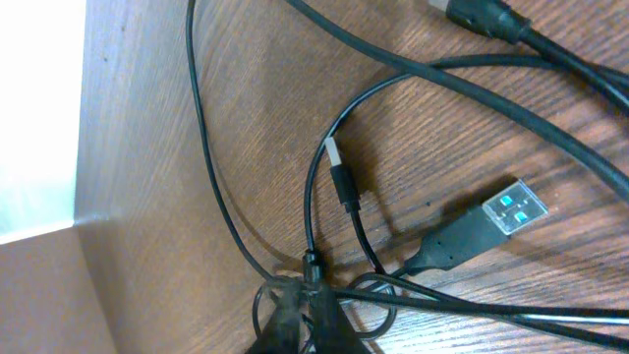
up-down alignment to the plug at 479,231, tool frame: up by 13 mm
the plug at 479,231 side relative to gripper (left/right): right
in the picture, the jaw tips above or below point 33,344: above
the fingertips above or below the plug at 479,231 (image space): below
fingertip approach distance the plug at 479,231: 14 mm
